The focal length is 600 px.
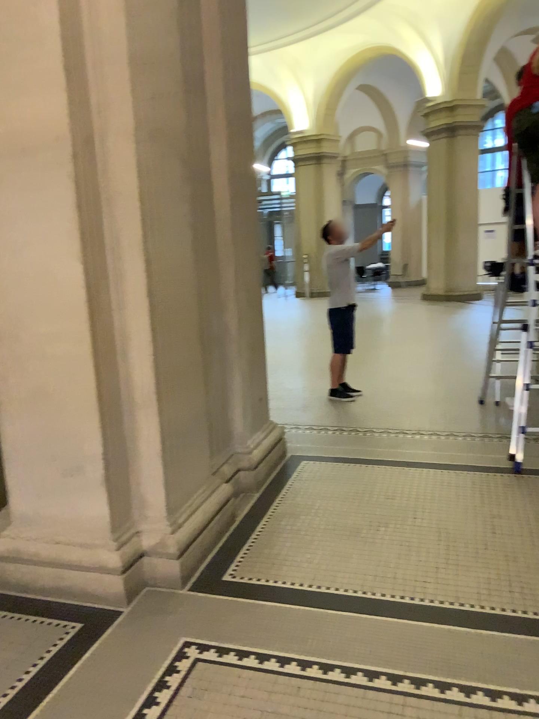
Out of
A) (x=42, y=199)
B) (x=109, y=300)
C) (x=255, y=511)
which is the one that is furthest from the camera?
(x=255, y=511)

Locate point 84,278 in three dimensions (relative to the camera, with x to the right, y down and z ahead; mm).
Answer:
(-768, -327, 2457)

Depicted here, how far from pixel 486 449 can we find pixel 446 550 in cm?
152

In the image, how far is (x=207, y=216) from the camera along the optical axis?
11.2 feet

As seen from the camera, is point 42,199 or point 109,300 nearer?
point 42,199

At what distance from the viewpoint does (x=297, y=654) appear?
2213 millimetres

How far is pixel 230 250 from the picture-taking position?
3.62 meters

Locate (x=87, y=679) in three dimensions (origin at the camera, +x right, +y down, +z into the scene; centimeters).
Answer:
(-66, 115, 213)

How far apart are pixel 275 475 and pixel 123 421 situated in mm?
1577

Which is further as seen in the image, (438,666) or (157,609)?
(157,609)

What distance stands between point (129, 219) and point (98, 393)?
758 mm

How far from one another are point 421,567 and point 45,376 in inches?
74.8

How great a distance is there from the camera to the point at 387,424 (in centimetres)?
484

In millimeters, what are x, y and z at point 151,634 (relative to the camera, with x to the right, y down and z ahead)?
(-473, 1102, 2371)

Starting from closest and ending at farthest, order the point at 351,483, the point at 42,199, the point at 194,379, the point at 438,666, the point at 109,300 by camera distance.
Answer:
the point at 438,666
the point at 42,199
the point at 109,300
the point at 194,379
the point at 351,483

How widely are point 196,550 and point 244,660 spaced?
809 millimetres

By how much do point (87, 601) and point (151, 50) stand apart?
2.39 metres

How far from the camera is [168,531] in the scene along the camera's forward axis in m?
2.80

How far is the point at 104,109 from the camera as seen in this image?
2496 mm

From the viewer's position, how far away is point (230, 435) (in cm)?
364

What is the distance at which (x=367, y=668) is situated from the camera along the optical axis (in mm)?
2123

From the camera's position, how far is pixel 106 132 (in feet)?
8.23

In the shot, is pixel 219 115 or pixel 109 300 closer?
pixel 109 300
